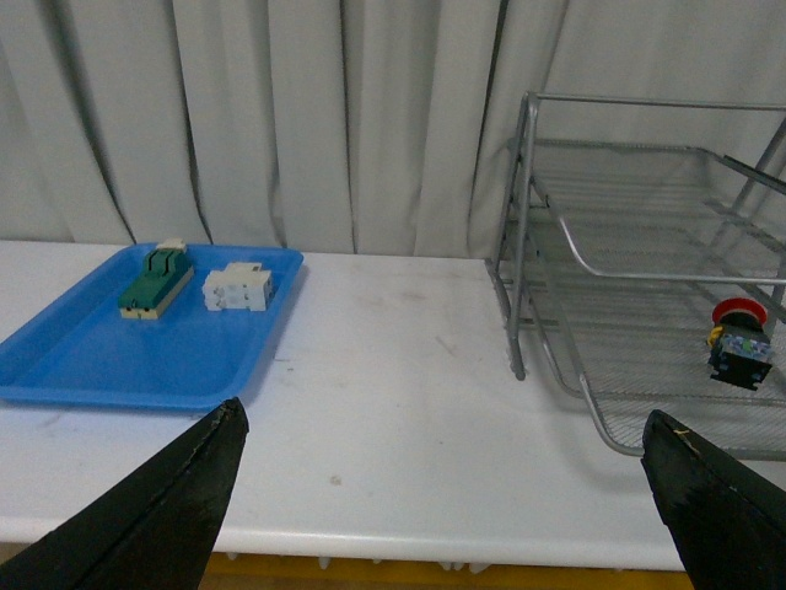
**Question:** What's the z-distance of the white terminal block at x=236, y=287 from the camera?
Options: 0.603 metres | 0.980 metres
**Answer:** 0.603 metres

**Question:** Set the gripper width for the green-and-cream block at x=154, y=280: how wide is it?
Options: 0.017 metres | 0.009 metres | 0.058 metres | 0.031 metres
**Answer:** 0.058 metres

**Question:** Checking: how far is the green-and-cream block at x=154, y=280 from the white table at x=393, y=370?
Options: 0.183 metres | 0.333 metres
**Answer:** 0.333 metres

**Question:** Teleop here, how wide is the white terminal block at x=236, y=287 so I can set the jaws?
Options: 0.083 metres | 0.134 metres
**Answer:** 0.083 metres

